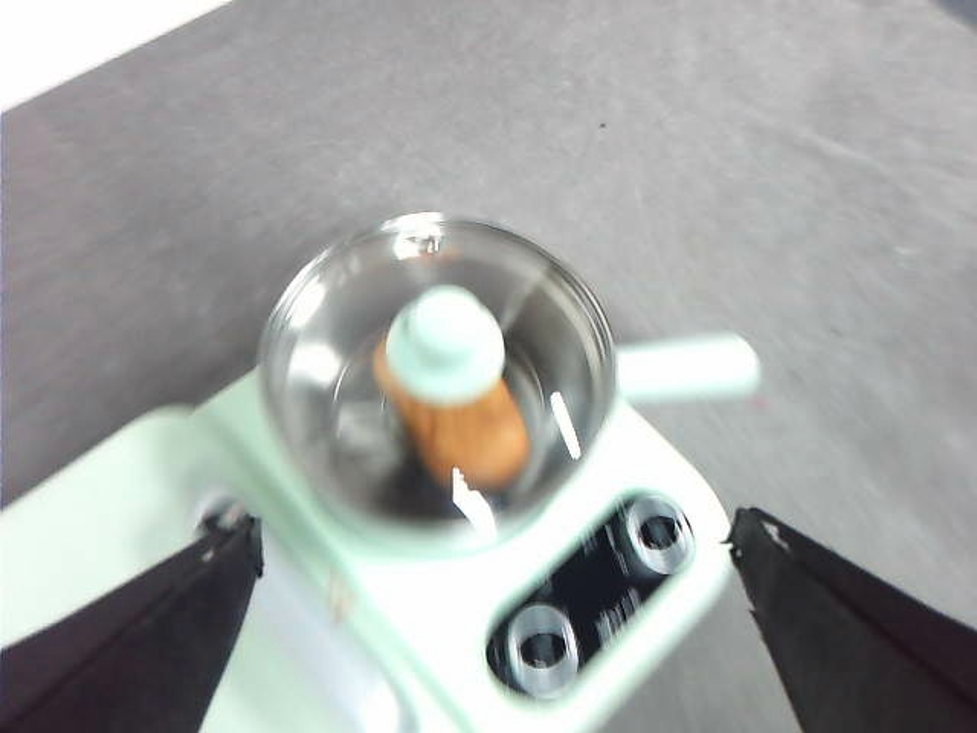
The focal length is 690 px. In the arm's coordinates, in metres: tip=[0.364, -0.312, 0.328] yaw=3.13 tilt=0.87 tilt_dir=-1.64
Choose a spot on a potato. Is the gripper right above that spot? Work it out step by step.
Potato: at (457, 420)
Spot straight below the gripper: (472, 676)
Error right in the image ≈ -0.010 m
Error up in the image ≈ 0.094 m
Image right, in the arm's axes = (cos(yaw), sin(yaw)) = (cos(3.13), sin(3.13)) = (-1.000, 0.012)
Image up, in the arm's axes = (-sin(yaw), cos(yaw)) = (-0.012, -1.000)
Move = error right × image right + error up × image up = -0.010 × (-1.000, 0.012) + 0.094 × (-0.012, -1.000) = (0.009, -0.094) m
Target = tip + move = (0.364, -0.312) + (0.009, -0.094) = (0.373, -0.406) m
Distance to move = √(0.009² + (-0.094)²) = 0.094 m
Lined up (within 0.02 m)? 0.094 ≥ 0.02, so no
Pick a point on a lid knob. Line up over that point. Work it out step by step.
Lid knob: at (441, 339)
Spot straight below the gripper: (472, 676)
Error right in the image ≈ -0.016 m
Error up in the image ≈ 0.107 m
Image right, in the arm's axes = (cos(yaw), sin(yaw)) = (cos(3.13), sin(3.13)) = (-1.000, 0.012)
Image up, in the arm's axes = (-sin(yaw), cos(yaw)) = (-0.012, -1.000)
Move = error right × image right + error up × image up = -0.016 × (-1.000, 0.012) + 0.107 × (-0.012, -1.000) = (0.015, -0.107) m
Target = tip + move = (0.364, -0.312) + (0.015, -0.107) = (0.379, -0.419) m
Distance to move = √(0.015² + (-0.107)²) = 0.108 m
Already lined up (within 0.02 m)? 0.108 ≥ 0.02, so no
